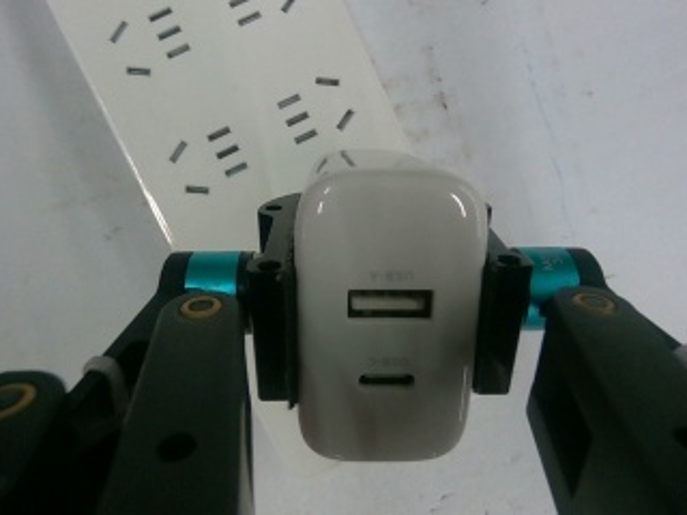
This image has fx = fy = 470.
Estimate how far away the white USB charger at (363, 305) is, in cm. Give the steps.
Actual size ≈ 3.4 cm
Edges: (299, 305), (477, 305)
Apparent size = 477 - 299 = 178 px
Distance from the camera = focal length · actual size / apparent size = 470 · 3.4 / 178 = 9.0 cm
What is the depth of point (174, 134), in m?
0.149
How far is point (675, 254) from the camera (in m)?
0.195
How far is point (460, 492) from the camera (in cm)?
19.4
